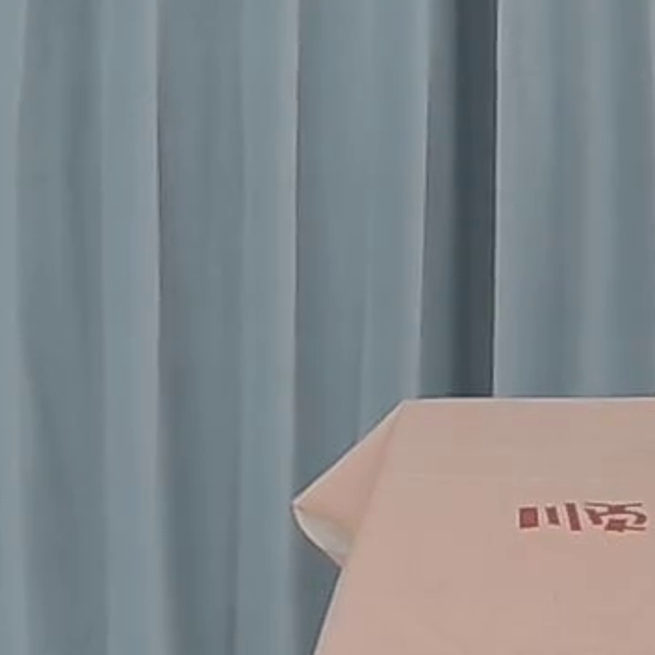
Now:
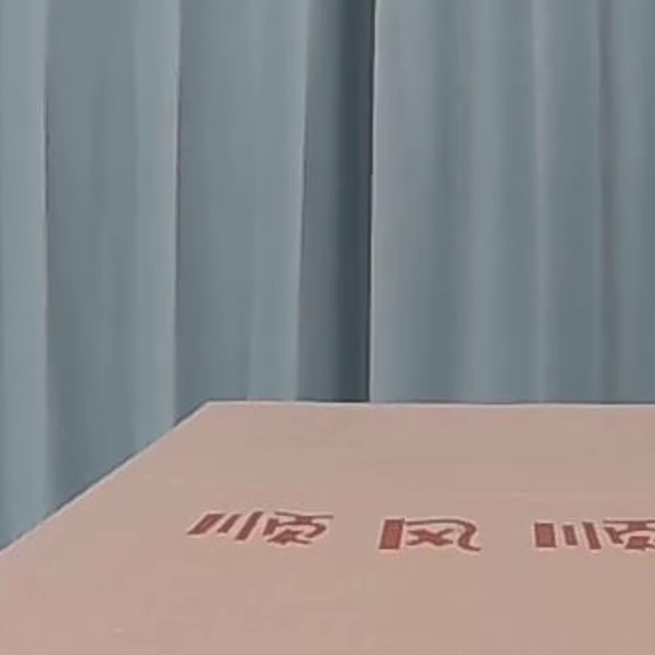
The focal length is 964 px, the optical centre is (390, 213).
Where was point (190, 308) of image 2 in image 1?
[306, 308]
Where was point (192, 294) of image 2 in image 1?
[308, 293]
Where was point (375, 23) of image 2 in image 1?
[496, 24]
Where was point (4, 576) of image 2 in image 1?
[373, 581]
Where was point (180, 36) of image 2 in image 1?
[297, 35]
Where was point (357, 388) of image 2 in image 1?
[485, 383]
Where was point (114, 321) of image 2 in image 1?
[226, 322]
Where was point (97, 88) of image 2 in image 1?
[207, 86]
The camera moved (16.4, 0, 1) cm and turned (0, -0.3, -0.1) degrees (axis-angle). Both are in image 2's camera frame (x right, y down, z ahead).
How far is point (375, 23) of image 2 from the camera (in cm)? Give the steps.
Match in image 1: (496, 24)
Lens distortion: small
With the camera's turn undone = (496, 24) rotated by (0, 0.3, 0.1) degrees = (501, 24)
Disparity in x = 501 - 375 = 126 px
Pixels from centre = 501 - 390 = 111 px
Depth = (focal length * move right - pixels from centre * move ahead) / disparity = (964 * 16.4 - 111 * 1) / 126 = (15809.6 - 111) / 126 = 15698.6 / 126 = 124.6 cm
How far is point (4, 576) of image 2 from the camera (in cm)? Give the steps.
Match in image 1: (373, 581)
Lens distortion: too large to triangulate
Estimated depth ~ 39.0 cm
